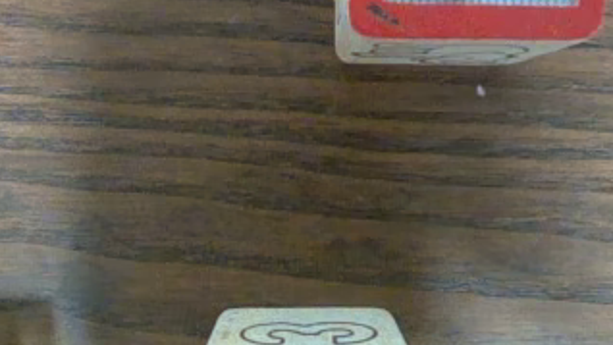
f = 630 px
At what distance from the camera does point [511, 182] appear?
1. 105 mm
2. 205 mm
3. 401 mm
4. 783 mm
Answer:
1
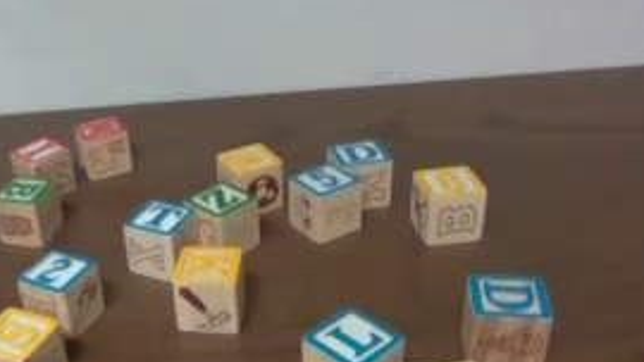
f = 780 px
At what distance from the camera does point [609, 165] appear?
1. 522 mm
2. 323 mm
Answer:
1
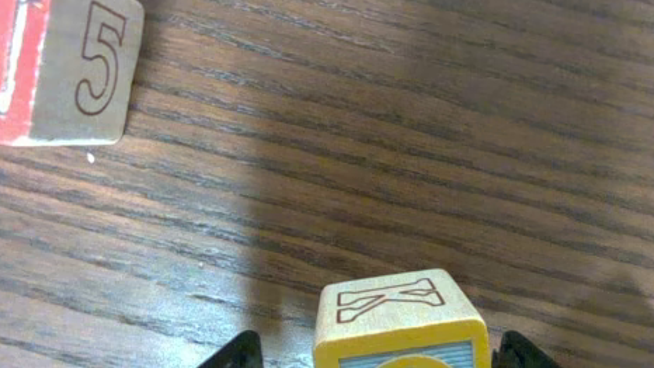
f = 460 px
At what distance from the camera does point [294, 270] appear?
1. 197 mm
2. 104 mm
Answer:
2
